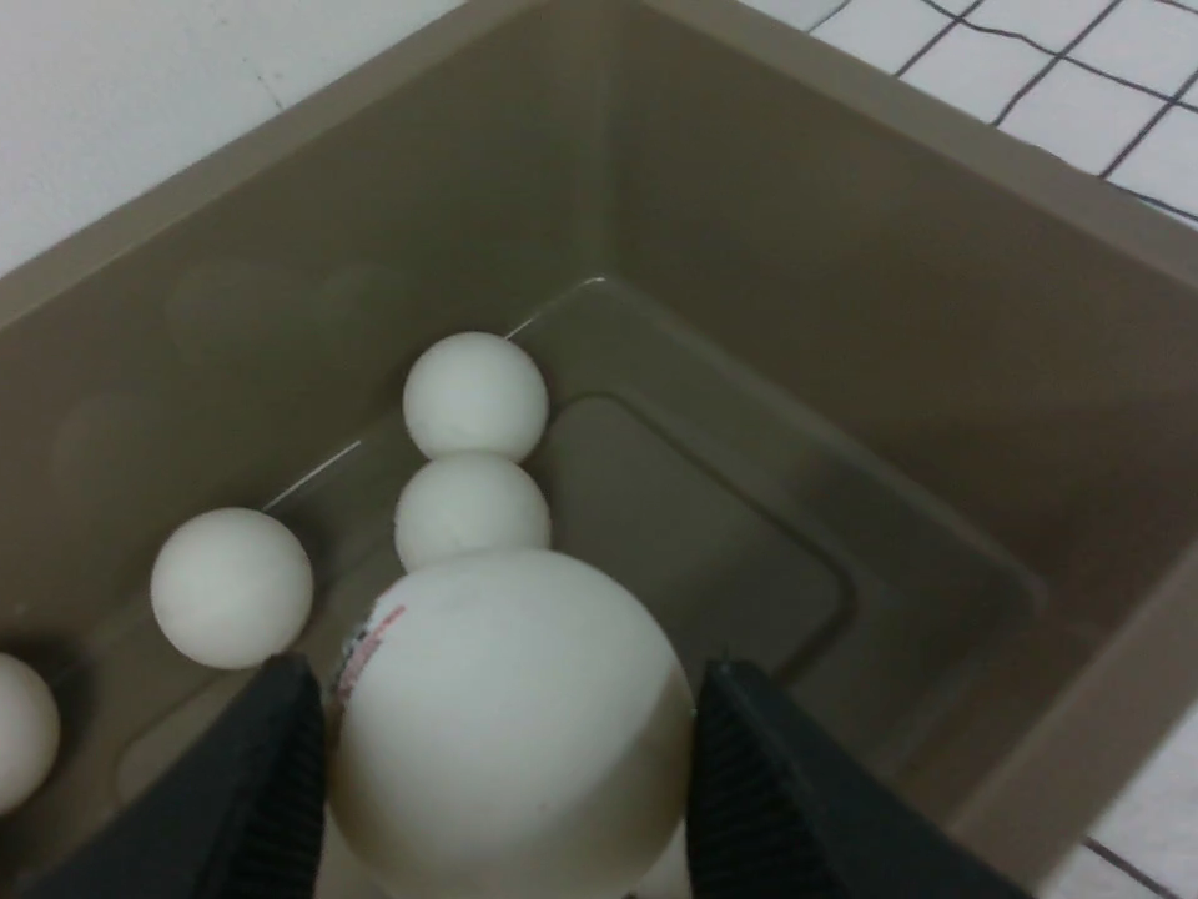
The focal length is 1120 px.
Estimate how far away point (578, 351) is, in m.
0.347
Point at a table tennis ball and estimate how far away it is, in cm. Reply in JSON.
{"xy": [511, 759], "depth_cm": 10.4}
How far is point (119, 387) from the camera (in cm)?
27.1
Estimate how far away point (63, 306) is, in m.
0.251
